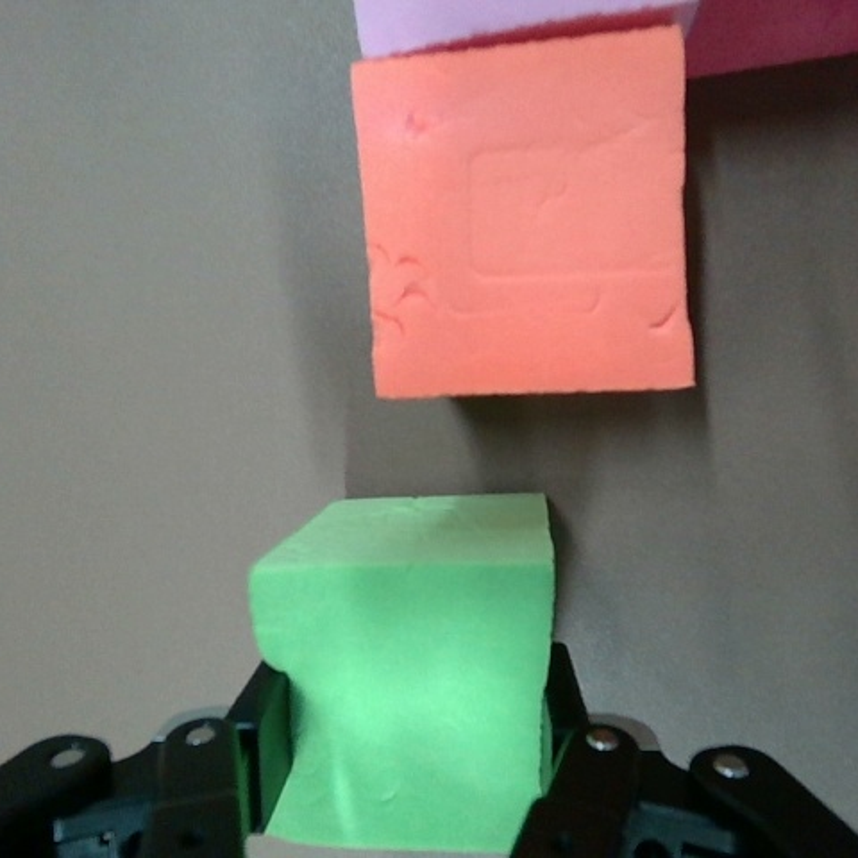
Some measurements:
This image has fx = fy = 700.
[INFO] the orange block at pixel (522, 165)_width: 0.057 metres
